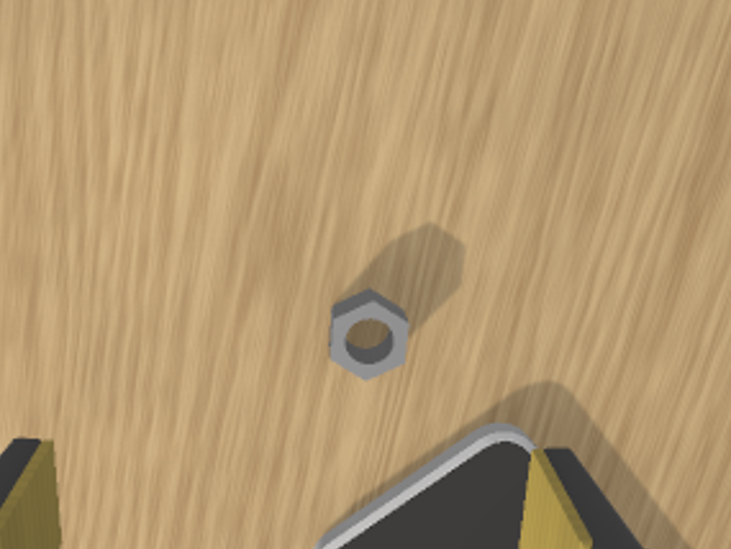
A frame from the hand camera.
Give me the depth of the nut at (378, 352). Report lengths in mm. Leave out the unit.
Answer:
200
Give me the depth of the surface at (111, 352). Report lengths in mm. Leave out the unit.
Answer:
198
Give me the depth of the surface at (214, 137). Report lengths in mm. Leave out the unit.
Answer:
183
